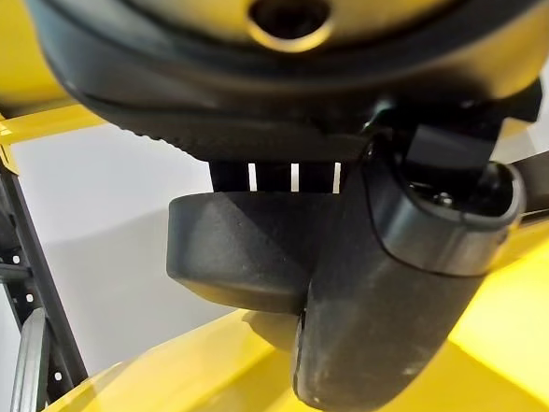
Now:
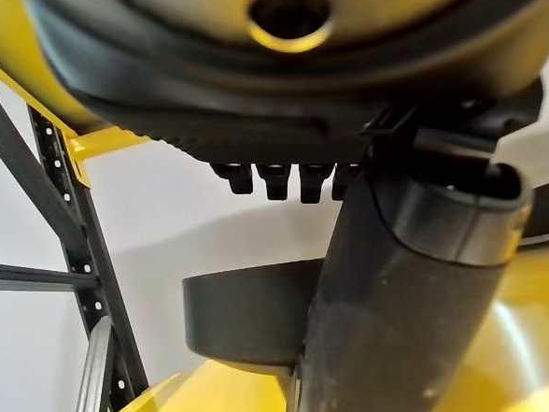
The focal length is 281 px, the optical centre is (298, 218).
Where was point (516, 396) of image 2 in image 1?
hidden
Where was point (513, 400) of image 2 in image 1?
hidden
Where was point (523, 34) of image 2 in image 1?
on the gripper
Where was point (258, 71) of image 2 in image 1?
on the gripper
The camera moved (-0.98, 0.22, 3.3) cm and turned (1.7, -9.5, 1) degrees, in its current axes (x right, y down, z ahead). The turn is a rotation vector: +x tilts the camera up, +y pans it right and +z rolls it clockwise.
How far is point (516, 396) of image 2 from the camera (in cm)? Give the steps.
Same point in image 1: hidden, so can't triangulate
Depth ≈ 10.4 cm
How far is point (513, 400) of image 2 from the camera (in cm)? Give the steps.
Same point in image 1: hidden, so can't triangulate
Depth ≈ 10.4 cm
